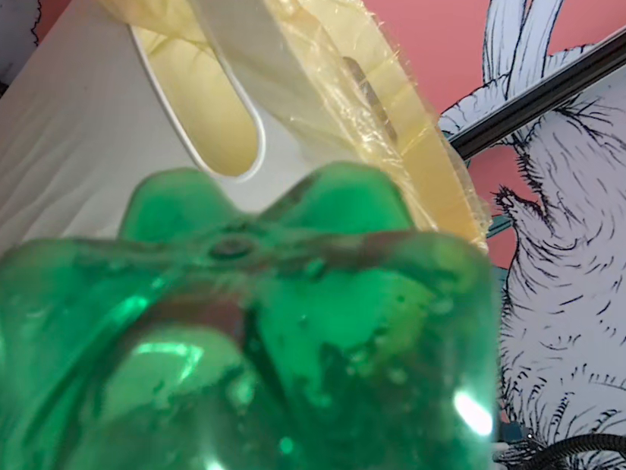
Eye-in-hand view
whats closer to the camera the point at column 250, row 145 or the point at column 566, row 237 It's the point at column 250, row 145.
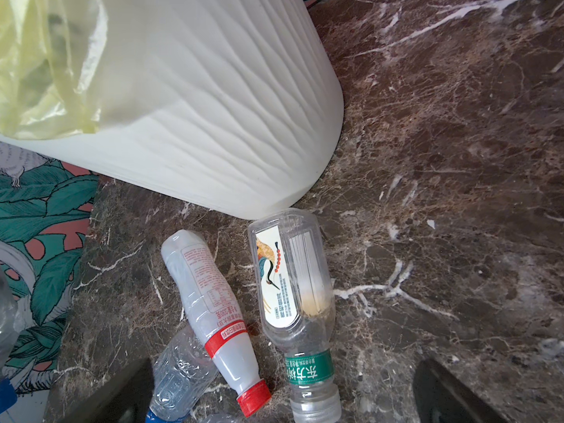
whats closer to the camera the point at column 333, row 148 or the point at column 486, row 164 It's the point at column 486, row 164.
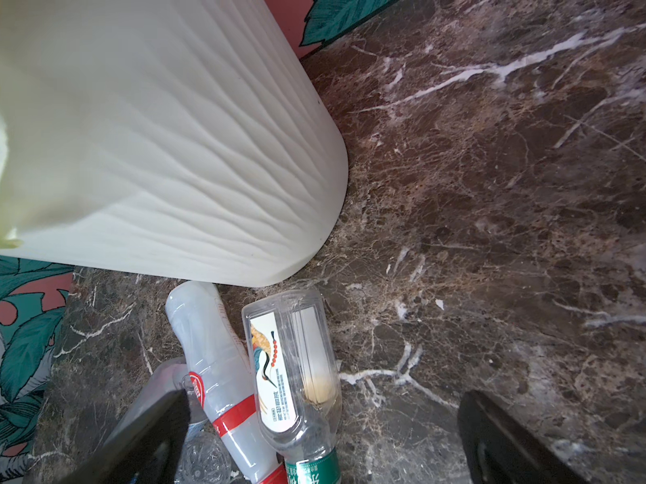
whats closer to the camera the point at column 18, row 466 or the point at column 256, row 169 It's the point at column 256, row 169.
